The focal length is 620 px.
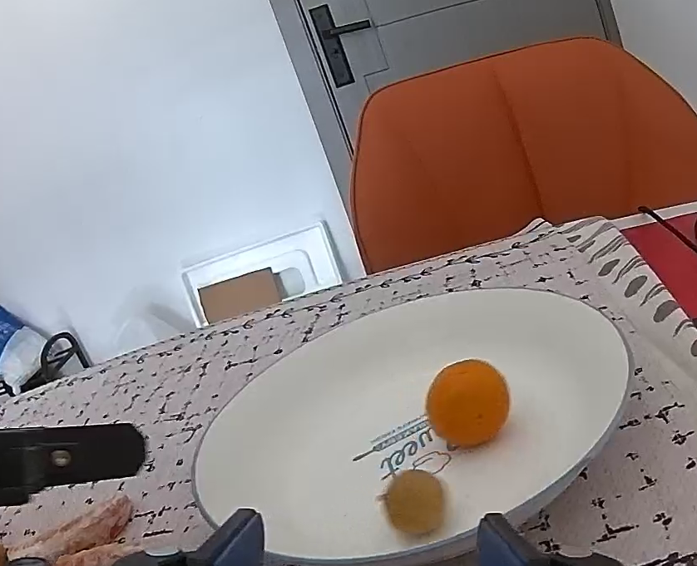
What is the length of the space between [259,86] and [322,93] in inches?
7.07

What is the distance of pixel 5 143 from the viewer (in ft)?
5.817

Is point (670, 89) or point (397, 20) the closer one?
point (670, 89)

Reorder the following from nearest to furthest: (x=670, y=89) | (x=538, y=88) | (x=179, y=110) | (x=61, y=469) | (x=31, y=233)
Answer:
(x=61, y=469), (x=670, y=89), (x=538, y=88), (x=179, y=110), (x=31, y=233)

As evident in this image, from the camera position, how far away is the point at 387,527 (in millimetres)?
241

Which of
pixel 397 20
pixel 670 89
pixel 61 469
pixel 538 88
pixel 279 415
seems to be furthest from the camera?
pixel 397 20

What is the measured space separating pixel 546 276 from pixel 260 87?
1421 millimetres

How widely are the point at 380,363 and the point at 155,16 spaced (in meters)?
1.623

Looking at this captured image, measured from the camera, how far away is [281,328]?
0.505 meters

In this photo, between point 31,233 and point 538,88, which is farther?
point 31,233

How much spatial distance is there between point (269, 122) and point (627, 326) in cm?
150.8

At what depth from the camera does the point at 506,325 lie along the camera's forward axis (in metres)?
0.324

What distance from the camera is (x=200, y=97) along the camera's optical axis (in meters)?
1.698

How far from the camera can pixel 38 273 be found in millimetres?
1917

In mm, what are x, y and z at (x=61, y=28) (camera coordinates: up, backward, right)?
(801, -1638, -864)

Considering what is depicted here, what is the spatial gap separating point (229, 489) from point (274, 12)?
158.1 cm

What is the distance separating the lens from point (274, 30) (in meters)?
1.618

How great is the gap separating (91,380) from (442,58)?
4.420ft

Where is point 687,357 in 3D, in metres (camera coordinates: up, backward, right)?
(-0.032, -0.266, 0.163)

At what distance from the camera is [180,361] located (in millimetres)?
525

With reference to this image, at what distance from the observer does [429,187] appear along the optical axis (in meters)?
0.751

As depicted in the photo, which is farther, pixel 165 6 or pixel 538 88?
pixel 165 6

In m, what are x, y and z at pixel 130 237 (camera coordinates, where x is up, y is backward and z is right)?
(0.156, -1.855, -0.674)
